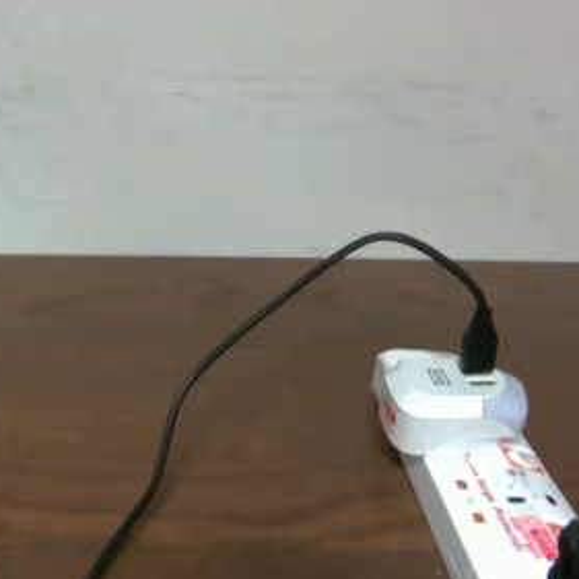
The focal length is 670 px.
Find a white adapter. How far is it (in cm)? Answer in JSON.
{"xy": [499, 514], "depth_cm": 30.7}
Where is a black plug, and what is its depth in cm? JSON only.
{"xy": [481, 334], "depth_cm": 34.0}
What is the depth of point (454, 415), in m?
0.332
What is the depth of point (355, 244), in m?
0.550
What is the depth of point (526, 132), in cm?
56.3
